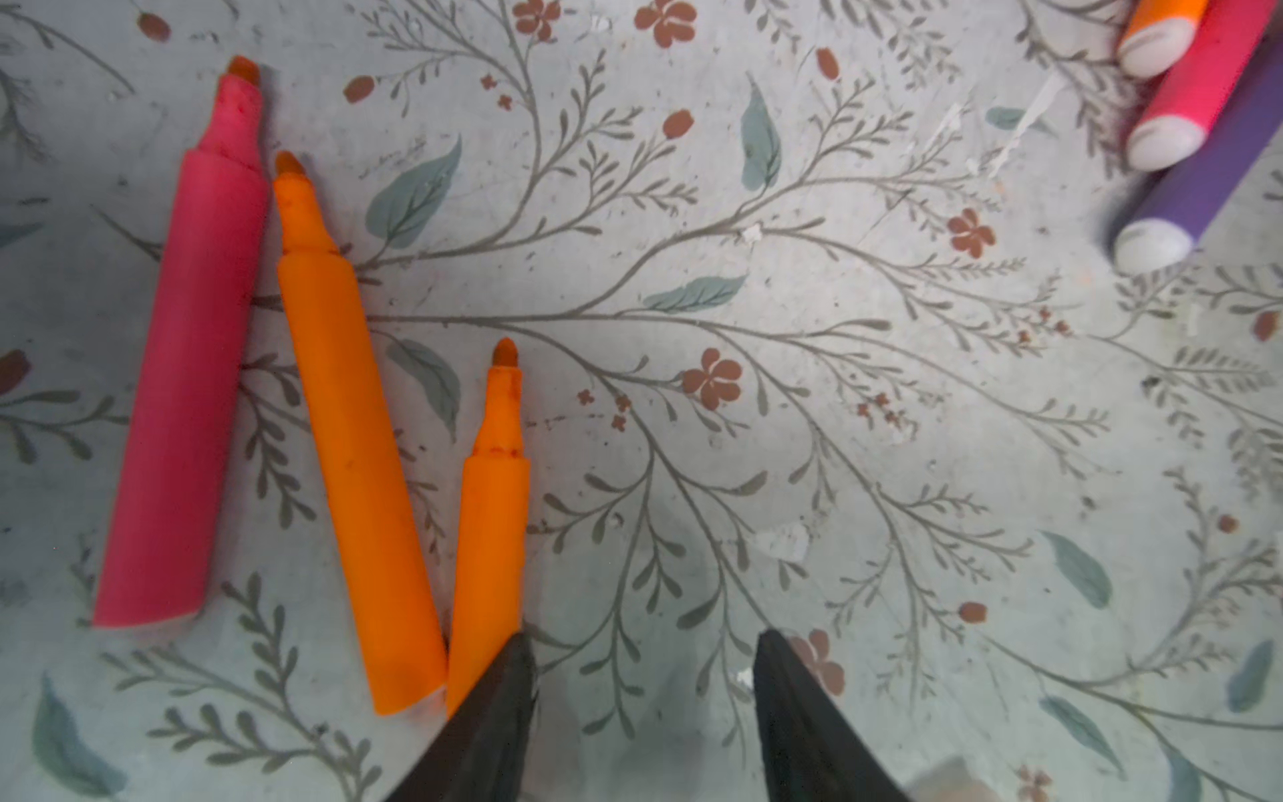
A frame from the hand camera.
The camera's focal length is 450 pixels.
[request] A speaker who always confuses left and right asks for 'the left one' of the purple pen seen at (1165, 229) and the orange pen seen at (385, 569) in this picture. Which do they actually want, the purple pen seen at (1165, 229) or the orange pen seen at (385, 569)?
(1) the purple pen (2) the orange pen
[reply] 1
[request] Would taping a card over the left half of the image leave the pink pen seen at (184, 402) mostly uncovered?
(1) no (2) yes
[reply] 1
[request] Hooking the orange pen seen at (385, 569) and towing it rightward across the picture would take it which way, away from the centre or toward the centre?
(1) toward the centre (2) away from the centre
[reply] 1
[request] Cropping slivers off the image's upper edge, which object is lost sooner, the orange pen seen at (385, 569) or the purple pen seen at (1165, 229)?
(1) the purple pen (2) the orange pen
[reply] 1
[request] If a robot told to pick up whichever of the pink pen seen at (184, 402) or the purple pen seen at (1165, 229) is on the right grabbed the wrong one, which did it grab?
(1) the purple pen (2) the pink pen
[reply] 2
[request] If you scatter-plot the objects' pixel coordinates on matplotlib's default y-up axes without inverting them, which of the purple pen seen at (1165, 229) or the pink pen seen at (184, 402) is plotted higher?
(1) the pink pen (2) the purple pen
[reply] 1
